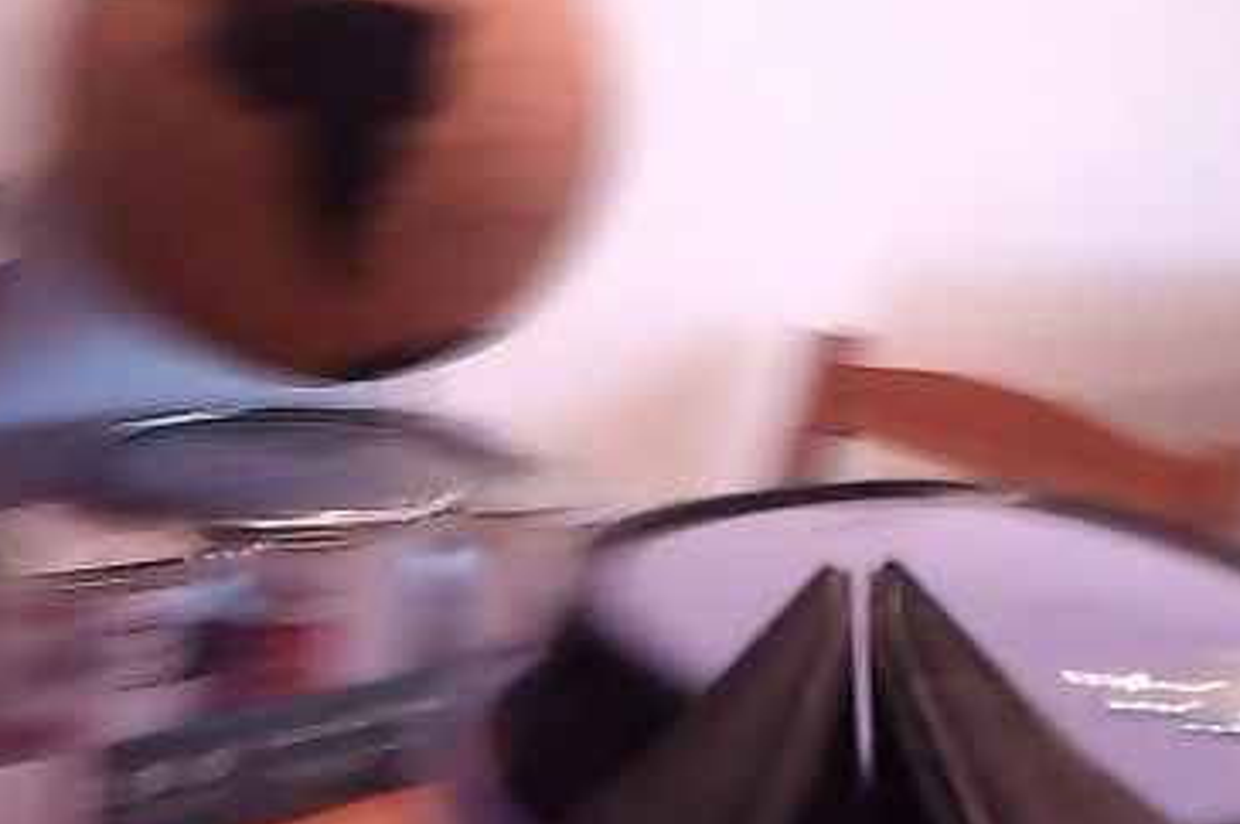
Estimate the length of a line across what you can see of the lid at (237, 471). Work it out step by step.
True size ≈ 15.0 cm
Opposite edges: (103, 471), (485, 471)
Size in pixels = 485 - 103 = 382 px
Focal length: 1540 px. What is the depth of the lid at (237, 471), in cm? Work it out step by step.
Depth = focal length * true size / size in pixels = 1540 * 15.0 / 382 = 60.5 cm
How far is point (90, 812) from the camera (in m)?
0.520
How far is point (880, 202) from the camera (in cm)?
111.2
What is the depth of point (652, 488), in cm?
101.3
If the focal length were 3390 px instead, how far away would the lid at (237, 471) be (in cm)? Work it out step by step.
Depth = focal length * true size / size in pixels = 3390 * 15.0 / 382 = 133.1 cm
